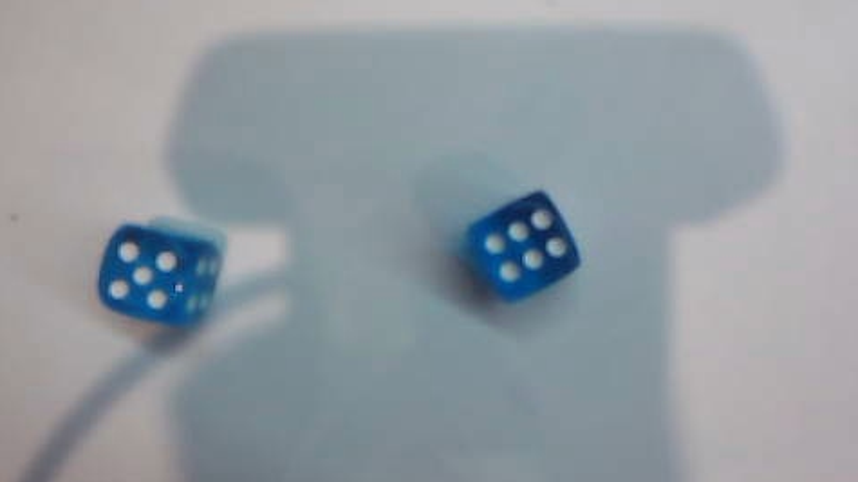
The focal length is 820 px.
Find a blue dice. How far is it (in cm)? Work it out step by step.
Position in the image: (521, 246)
Endpoints: (479, 270), (566, 226)
Size in the image = √((566 − 479)² + (270 − 226)²) = 97 px
True size ≈ 1.2 cm
Distance = focal length × true size / size in the image = 820 × 1.2 / 97 = 10.1 cm
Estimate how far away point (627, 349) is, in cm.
11.4
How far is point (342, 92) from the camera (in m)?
0.115
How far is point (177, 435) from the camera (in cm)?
11.6
